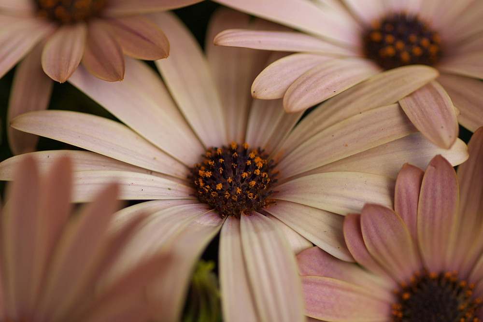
> Would you say the blurred petal near (438, 216) lies more than 20cm from where the camera is? Reply YES or NO.
NO
> If I'm looking through this camera, how far away is the pink-tinged petal near (99, 138)? Round it.
The pink-tinged petal near (99, 138) sits about 9cm away.
> Guess how far the flower disc florets near (234, 179) is from the lens. Round it.
Looks like 10cm.
> how far away is the pink-tinged petal near (99, 138) from the flower disc florets near (234, 179)
Round it.
approx 2cm
> please estimate depth for the point at (259, 91)
Round it.
I'd estimate 9cm.
> I'd like the distance from the camera to the point at (365, 167). Round it.
Its depth is about 9cm.
> What distance separates the point at (460, 152) from the camera? Round it.
It's about 9cm away.
